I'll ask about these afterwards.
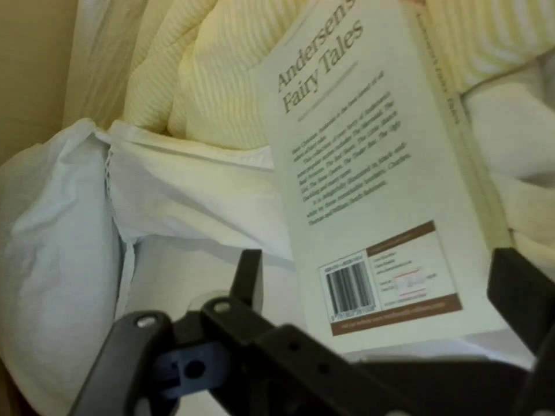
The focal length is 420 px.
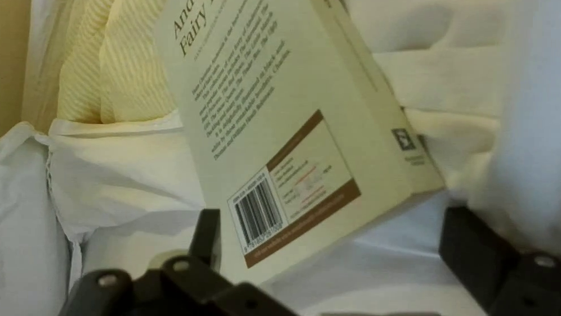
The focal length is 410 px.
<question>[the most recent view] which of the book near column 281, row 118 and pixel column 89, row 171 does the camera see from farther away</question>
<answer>pixel column 89, row 171</answer>
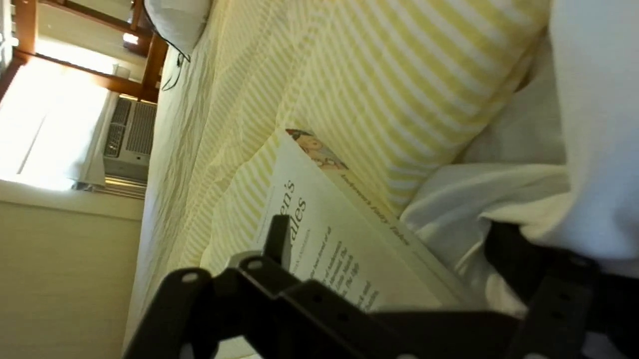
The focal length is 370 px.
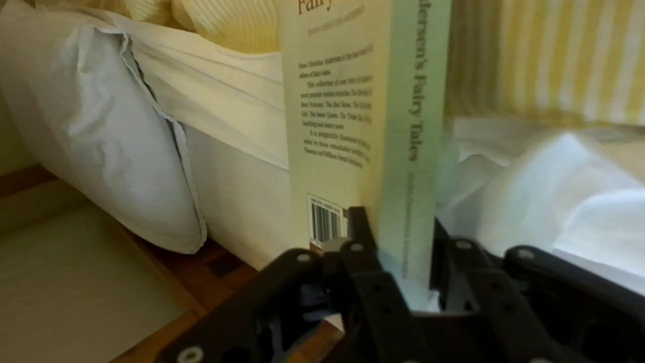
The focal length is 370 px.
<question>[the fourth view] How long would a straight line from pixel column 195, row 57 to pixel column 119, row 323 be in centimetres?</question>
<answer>about 65.0cm</answer>
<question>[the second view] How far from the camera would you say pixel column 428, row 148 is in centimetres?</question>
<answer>about 15.1cm</answer>
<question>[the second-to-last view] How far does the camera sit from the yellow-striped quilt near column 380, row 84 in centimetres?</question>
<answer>about 16.9cm</answer>
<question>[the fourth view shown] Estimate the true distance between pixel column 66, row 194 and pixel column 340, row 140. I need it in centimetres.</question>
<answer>about 136.0cm</answer>
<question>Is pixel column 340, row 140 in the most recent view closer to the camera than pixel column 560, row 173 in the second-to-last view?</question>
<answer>no</answer>
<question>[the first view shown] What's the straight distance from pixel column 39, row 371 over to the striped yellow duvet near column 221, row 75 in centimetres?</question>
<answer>about 50.7cm</answer>
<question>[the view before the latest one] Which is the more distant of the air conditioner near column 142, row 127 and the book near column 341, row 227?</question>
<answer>the air conditioner</answer>
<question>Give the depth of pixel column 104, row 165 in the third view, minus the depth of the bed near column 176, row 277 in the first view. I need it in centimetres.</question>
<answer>129.5cm</answer>
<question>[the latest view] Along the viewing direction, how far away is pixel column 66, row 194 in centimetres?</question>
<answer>about 122.1cm</answer>
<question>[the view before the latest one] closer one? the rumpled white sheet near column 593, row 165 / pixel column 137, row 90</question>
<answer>the rumpled white sheet near column 593, row 165</answer>
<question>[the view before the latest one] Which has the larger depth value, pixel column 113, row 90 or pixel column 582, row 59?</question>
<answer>pixel column 113, row 90</answer>
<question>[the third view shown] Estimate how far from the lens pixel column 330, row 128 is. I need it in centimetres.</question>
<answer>about 21.2cm</answer>
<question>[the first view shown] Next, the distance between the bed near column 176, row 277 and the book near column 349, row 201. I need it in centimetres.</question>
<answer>about 32.6cm</answer>
